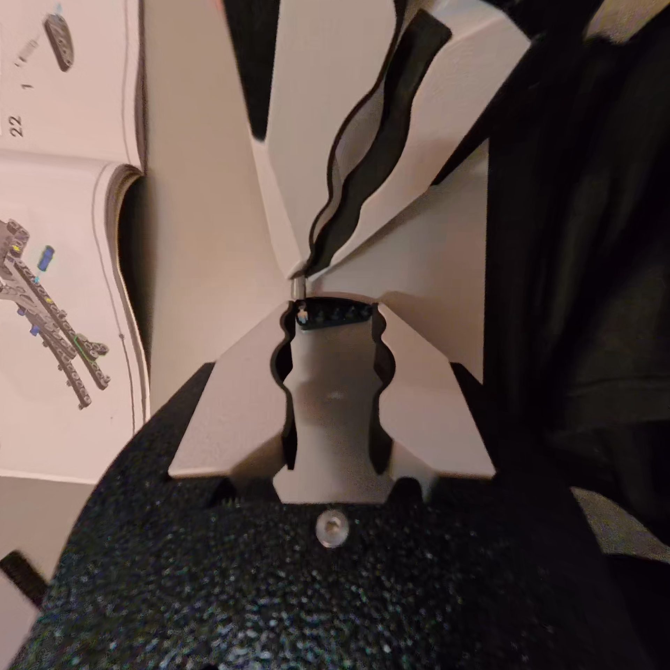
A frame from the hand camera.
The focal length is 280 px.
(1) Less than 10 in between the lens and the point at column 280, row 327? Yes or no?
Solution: yes
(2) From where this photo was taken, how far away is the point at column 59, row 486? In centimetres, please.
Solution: It's roughly 17.9 cm from the lens.
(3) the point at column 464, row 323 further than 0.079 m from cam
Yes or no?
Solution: yes
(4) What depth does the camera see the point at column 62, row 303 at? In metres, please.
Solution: Maybe 0.148 m.
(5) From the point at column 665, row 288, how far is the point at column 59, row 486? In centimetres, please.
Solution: approx 36.1 cm
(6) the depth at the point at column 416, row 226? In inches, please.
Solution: I'd estimate 6.0 in.
